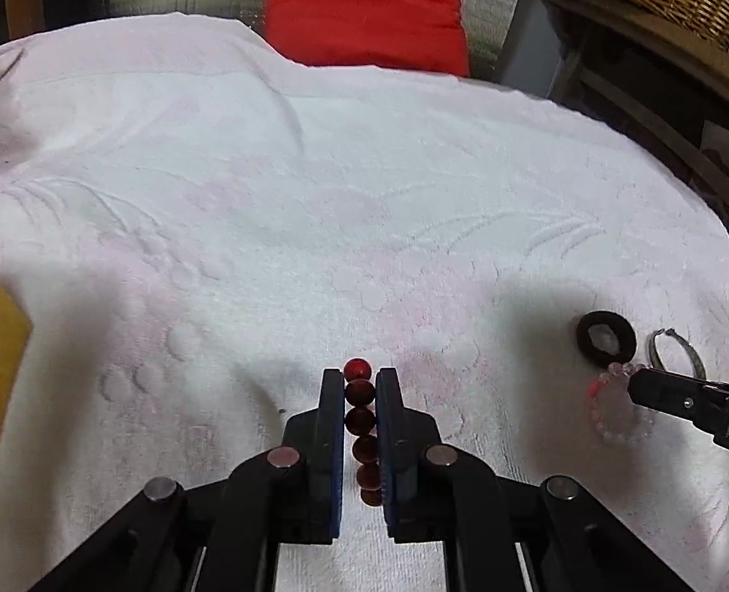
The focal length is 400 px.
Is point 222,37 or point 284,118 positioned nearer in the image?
point 284,118

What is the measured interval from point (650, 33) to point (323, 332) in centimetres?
79.2

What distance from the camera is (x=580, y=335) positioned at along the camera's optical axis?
0.220 metres

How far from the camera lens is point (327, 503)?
7.1 centimetres

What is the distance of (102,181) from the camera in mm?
265

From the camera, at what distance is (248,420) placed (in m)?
0.172

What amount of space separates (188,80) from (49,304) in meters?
0.300

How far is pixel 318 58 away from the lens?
0.576 meters

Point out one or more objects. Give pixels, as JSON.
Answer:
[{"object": "red bead bracelet", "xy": [359, 420]}]

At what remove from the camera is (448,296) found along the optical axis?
0.753 feet

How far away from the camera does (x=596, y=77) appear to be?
2.729 ft

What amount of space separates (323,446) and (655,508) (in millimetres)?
210

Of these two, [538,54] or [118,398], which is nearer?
[118,398]

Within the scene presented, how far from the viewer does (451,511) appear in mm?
68

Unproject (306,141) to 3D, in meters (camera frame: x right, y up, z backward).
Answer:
(-0.051, 0.136, -0.330)

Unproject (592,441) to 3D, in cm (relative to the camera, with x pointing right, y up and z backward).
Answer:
(12.5, -8.1, -18.1)

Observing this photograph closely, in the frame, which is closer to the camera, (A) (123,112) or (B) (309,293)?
(B) (309,293)

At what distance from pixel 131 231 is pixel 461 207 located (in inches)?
9.36
